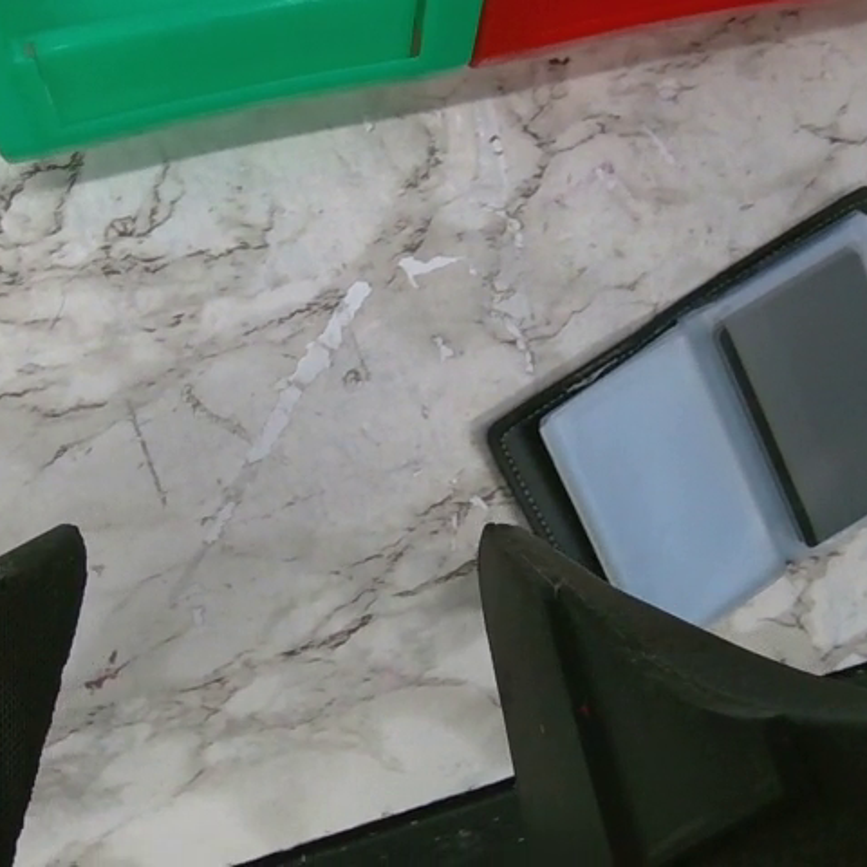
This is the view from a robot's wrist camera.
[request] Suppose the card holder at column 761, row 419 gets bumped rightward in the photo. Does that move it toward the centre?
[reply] no
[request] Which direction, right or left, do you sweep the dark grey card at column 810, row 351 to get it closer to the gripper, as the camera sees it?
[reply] left
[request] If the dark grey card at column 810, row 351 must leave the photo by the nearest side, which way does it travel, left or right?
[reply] right
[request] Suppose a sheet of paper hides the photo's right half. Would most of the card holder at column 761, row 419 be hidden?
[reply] yes
